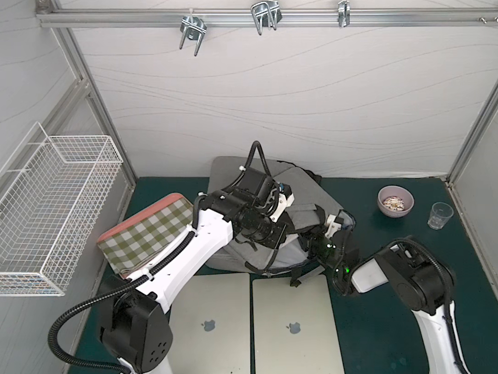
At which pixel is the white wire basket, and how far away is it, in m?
(27, 232), 0.697 m
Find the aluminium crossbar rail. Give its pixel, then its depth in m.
(42, 18), 0.783 m
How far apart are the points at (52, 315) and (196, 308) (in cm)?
34.0
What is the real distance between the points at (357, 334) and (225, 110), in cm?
75.9
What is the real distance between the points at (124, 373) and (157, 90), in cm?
78.1
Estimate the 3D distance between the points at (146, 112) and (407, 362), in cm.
100.6
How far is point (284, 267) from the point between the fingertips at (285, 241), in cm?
11.8
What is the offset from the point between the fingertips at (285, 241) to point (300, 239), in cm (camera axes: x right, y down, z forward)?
4.6, 0.8, 12.3
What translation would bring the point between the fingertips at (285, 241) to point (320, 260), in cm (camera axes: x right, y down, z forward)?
9.6, 5.9, 8.0
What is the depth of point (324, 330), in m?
0.882
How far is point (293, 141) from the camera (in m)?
1.148
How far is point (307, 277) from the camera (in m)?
0.941
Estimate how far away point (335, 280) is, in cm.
85.7
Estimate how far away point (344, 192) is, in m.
1.114
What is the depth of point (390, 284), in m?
0.634
